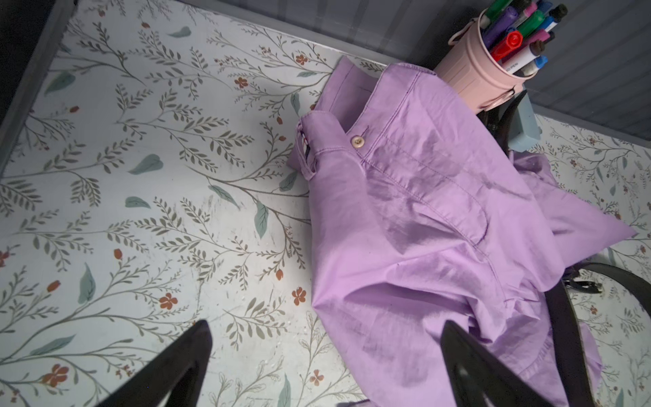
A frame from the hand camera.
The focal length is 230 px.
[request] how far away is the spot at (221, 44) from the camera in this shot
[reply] approximately 29.7 cm
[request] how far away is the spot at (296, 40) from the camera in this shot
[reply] approximately 32.9 cm
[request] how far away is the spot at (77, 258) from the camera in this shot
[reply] approximately 20.9 cm
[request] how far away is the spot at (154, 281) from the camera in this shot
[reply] approximately 22.1 cm
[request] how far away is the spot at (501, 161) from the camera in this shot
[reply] approximately 23.9 cm
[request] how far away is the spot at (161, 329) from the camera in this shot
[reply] approximately 21.4 cm
